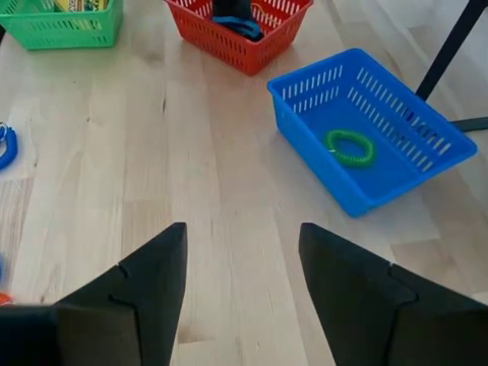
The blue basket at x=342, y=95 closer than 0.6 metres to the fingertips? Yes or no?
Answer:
yes
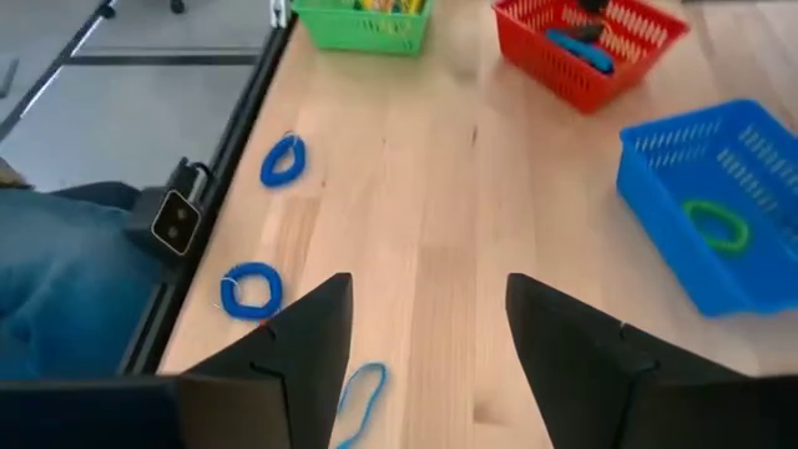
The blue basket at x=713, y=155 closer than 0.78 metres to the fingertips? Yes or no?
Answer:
yes
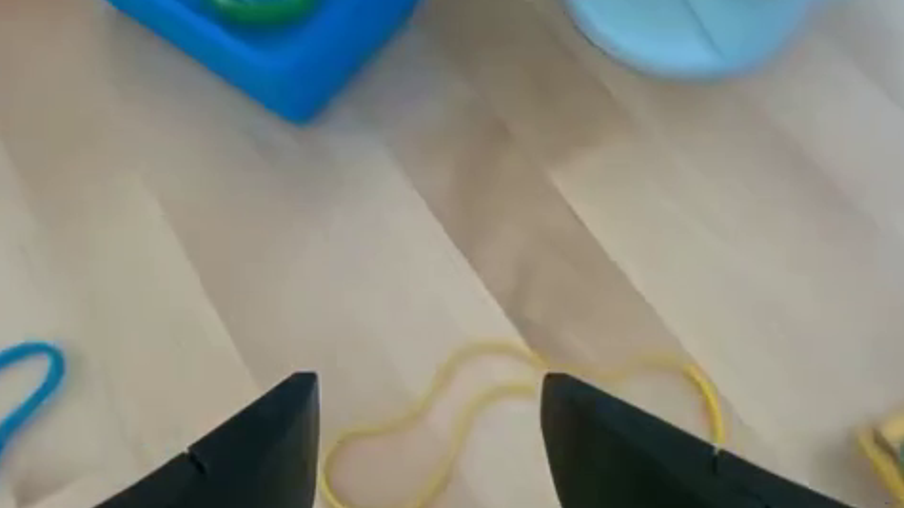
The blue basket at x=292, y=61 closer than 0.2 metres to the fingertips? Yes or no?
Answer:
yes
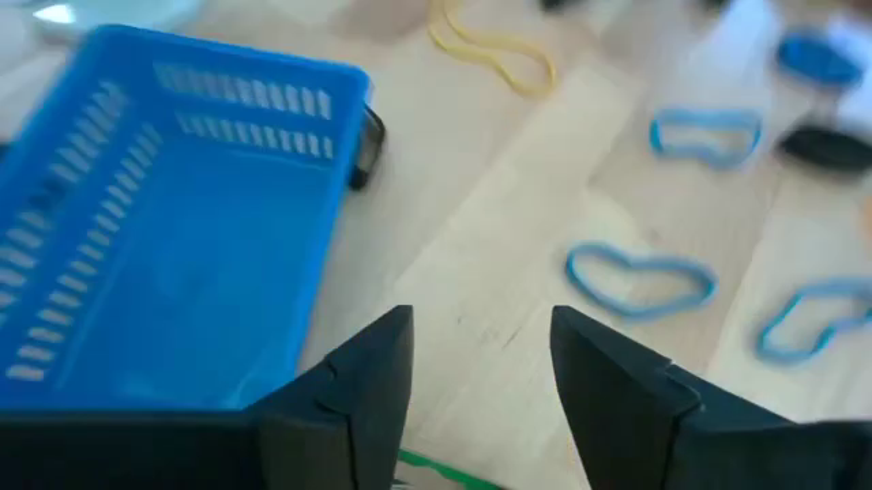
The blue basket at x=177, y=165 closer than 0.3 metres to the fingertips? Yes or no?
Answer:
yes
